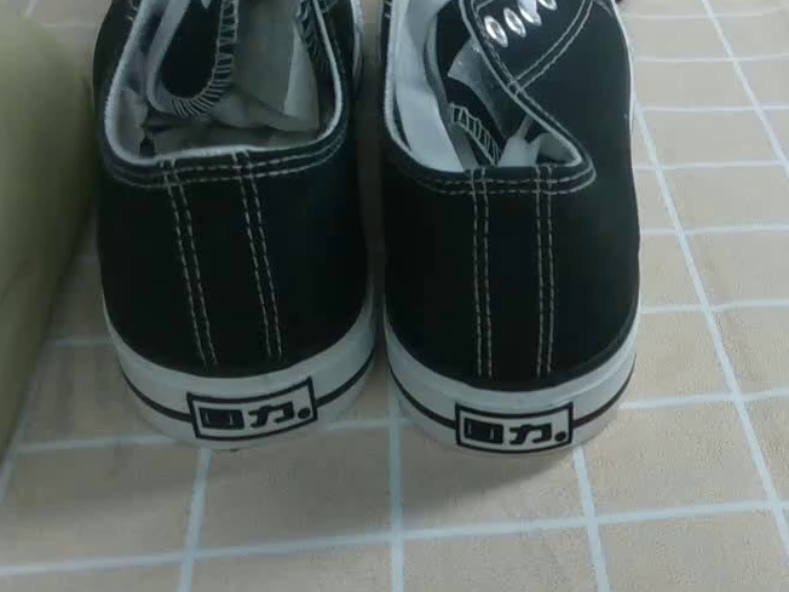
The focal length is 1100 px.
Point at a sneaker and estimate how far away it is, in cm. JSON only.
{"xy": [507, 177], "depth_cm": 24.2}
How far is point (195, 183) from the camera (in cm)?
24.1
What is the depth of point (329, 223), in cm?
26.5
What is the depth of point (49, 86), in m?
0.344
